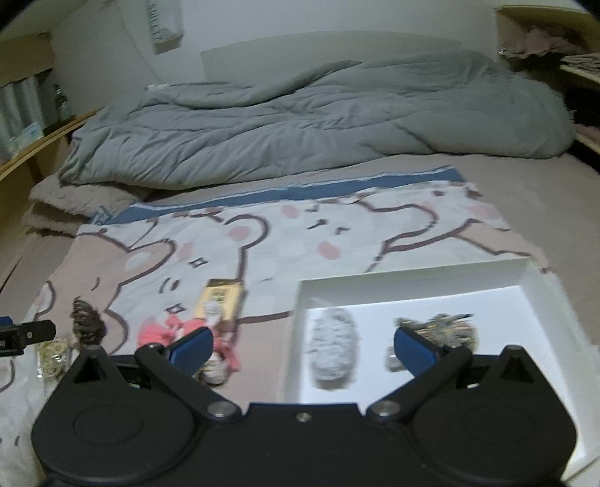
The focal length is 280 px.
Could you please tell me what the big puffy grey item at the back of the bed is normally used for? Keeping warm while sleeping
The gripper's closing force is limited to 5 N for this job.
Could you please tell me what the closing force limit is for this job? 5 N
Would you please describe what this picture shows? A black gripper with blue pads is held over a bed with a cartoon bear blanket, a shallow white box and several small items on it, with a rumpled grey duvet behind.
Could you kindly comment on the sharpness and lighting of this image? The image is rather soft and blurry, with dim indoor lighting.
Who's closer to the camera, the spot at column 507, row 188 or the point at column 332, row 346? The point at column 332, row 346.
